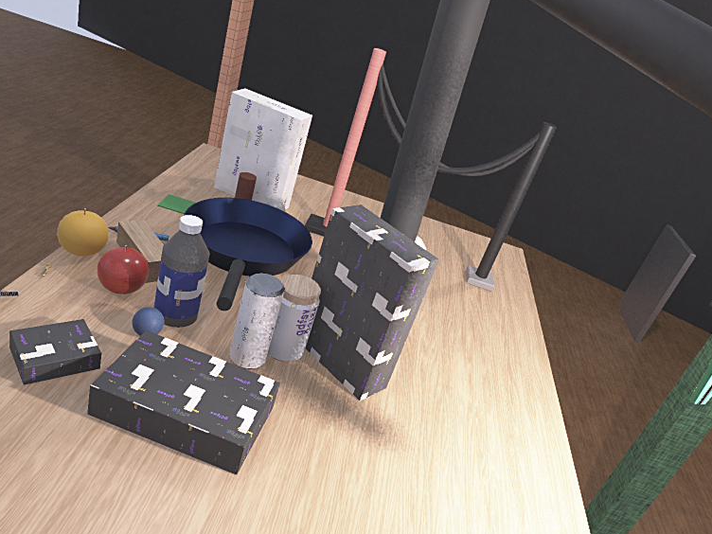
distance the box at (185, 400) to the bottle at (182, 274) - 20.3 cm
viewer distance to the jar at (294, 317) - 83.2 cm
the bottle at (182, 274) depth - 82.9 cm
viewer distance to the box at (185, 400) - 69.5 cm
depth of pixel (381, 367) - 84.0 cm
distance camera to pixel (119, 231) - 100.3 cm
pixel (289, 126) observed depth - 119.0 cm
